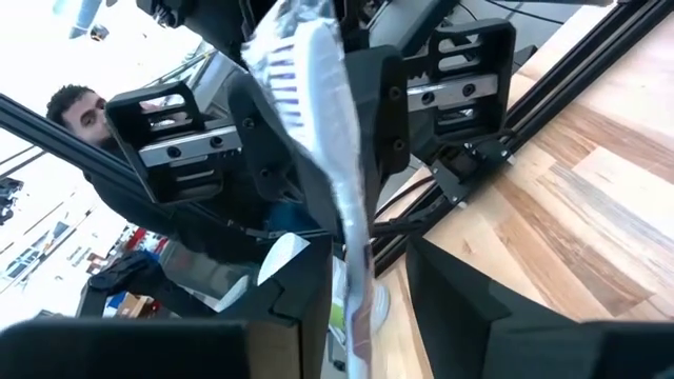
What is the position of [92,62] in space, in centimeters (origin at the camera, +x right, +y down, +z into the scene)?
(-235.3, -123.3, 326.0)

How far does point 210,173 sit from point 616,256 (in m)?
0.41

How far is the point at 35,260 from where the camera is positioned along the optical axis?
12.188ft

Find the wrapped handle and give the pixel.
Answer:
[316,95]

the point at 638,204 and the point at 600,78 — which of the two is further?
the point at 600,78

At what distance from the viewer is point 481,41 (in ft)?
0.53

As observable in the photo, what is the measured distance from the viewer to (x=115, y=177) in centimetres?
54.2

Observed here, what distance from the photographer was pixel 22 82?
2.90 m

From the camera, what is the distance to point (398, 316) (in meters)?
0.57

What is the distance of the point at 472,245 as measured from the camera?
529 millimetres

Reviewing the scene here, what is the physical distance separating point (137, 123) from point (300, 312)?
5.60 inches

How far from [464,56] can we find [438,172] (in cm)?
50.0

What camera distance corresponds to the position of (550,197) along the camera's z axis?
0.46 metres

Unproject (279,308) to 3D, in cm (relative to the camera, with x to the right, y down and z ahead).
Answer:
(-1.0, 2.1, 6.2)

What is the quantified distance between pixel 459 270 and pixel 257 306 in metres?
0.05

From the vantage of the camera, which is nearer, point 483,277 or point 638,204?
point 483,277

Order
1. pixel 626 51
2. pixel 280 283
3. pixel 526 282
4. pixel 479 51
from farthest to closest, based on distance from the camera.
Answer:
1. pixel 626 51
2. pixel 526 282
3. pixel 479 51
4. pixel 280 283

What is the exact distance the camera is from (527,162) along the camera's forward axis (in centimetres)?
52.9
